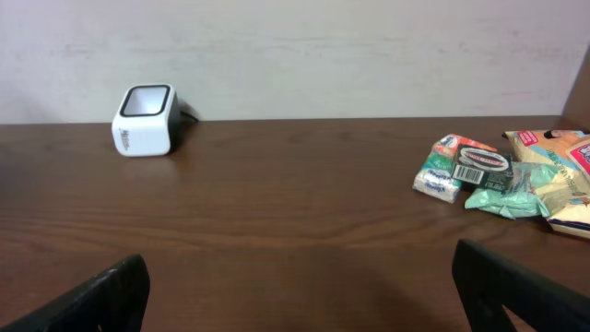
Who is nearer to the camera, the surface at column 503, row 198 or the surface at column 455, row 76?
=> surface at column 503, row 198
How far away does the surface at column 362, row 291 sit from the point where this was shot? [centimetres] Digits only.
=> 27.2
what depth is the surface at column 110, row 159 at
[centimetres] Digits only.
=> 48.9
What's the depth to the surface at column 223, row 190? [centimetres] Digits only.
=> 41.0
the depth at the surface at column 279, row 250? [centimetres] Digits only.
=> 31.7
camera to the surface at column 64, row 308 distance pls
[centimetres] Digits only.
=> 6.3
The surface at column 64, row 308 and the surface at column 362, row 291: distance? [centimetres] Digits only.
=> 25.2
